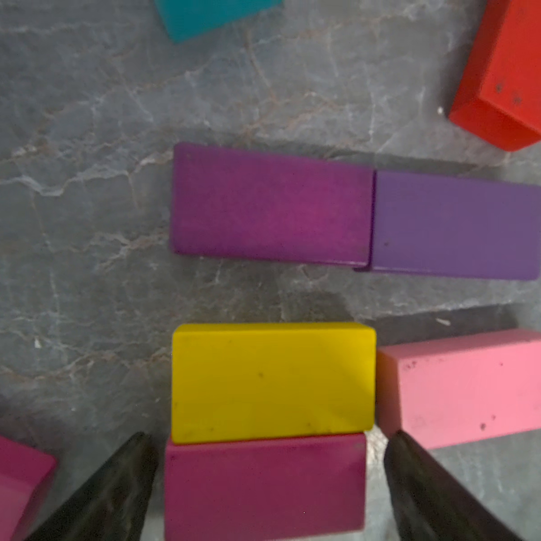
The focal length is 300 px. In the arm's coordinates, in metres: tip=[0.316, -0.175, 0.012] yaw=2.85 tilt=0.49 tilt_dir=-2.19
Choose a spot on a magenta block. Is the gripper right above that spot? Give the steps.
Magenta block: pixel (264, 487)
Where the gripper would land: (267, 445)
Gap right in the image ≈ -0.002 m
Gap up in the image ≈ -0.008 m
Image right, in the arm's axes = (cos(yaw), sin(yaw)) = (cos(2.85), sin(2.85)) = (-0.958, 0.287)
Image up, in the arm's axes = (-sin(yaw), cos(yaw)) = (-0.287, -0.958)
Move = gap right × image right + gap up × image up = -0.002 × (-0.958, 0.287) + (-0.008) × (-0.287, -0.958) = (0.004, 0.007) m
Target = tip + move = (0.316, -0.175) + (0.004, 0.007) = (0.320, -0.168) m
Distance to move = √(0.004² + 0.007²) = 0.008 m
Lined up (within 0.02 m)? 0.008 < 0.02, so yes
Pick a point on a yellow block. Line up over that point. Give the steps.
Yellow block: pixel (273, 381)
Where the gripper would land: (267, 445)
Gap right in the image ≈ 0.001 m
Gap up in the image ≈ 0.021 m
Image right, in the arm's axes = (cos(yaw), sin(yaw)) = (cos(2.85), sin(2.85)) = (-0.958, 0.287)
Image up, in the arm's axes = (-sin(yaw), cos(yaw)) = (-0.287, -0.958)
Move = gap right × image right + gap up × image up = 0.001 × (-0.958, 0.287) + 0.021 × (-0.287, -0.958) = (-0.007, -0.020) m
Target = tip + move = (0.316, -0.175) + (-0.007, -0.020) = (0.309, -0.195) m
Distance to move = √((-0.007)² + (-0.020)²) = 0.021 m
Already lined up (within 0.02 m)? 0.021 ≥ 0.02, so no
